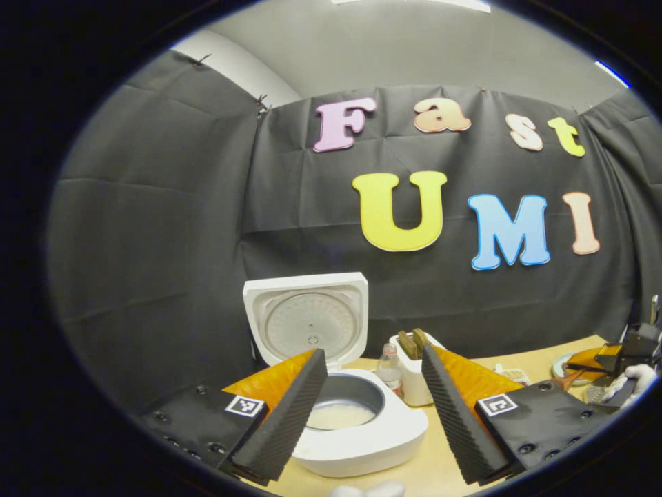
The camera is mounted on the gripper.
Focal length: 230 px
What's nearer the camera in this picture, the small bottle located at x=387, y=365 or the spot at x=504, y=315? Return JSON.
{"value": "small bottle located at x=387, y=365"}

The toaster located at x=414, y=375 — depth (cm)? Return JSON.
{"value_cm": 42.6}

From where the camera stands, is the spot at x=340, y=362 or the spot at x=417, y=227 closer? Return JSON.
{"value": "spot at x=340, y=362"}

